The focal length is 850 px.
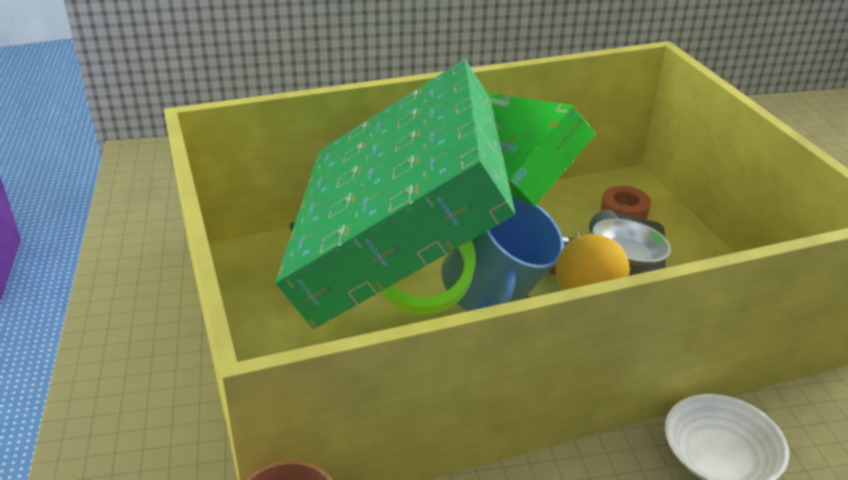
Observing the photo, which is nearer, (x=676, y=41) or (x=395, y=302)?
(x=395, y=302)

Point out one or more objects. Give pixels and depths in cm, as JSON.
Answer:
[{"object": "bowl", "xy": [635, 240], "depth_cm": 85.8}, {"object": "box", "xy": [396, 196], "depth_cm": 65.2}]

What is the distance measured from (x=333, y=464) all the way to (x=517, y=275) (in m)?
0.240

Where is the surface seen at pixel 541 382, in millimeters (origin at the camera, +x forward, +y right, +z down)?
(687, 95, 115)

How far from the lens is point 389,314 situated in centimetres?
87.5

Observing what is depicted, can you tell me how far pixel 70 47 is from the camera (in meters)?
3.365

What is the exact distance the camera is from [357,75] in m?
1.163

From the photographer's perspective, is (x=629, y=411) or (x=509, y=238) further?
(x=509, y=238)

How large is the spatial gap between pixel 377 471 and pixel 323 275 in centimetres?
16.7

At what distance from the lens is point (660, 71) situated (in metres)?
1.045

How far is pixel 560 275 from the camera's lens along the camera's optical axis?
0.760 m

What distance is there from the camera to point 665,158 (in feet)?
3.509

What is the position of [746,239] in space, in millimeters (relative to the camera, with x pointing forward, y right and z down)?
(947, 360, -1)

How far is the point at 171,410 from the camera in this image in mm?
769

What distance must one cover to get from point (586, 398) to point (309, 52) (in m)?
0.633

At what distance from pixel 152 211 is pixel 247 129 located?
19.9 centimetres

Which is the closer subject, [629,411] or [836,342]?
[629,411]

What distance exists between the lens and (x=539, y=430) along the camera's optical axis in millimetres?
724
